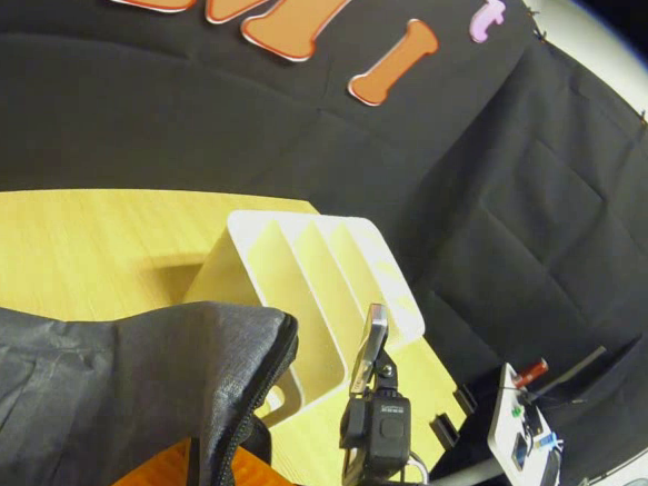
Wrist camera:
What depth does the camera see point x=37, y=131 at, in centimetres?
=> 37.0 cm
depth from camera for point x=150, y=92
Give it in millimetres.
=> 450 mm
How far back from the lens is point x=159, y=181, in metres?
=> 0.632 m
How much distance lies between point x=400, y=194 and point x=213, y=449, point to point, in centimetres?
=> 129.7 cm
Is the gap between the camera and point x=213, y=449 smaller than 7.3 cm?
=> no
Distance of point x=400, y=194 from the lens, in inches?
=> 51.8 in
